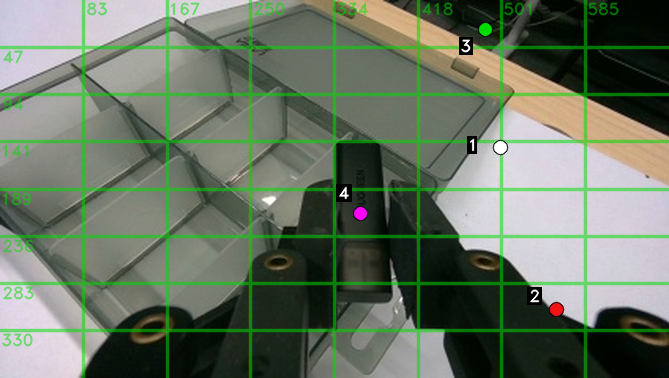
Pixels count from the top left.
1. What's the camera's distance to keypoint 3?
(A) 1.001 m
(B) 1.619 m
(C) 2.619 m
(B) 1.619 m
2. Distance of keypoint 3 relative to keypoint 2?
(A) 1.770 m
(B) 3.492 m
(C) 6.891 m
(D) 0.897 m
(A) 1.770 m
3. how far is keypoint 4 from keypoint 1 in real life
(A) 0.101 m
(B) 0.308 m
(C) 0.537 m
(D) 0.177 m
(D) 0.177 m
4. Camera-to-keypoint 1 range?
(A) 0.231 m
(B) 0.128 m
(A) 0.231 m
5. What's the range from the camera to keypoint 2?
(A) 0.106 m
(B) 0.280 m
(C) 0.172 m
(C) 0.172 m
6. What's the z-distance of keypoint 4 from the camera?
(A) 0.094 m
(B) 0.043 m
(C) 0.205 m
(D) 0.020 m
(A) 0.094 m
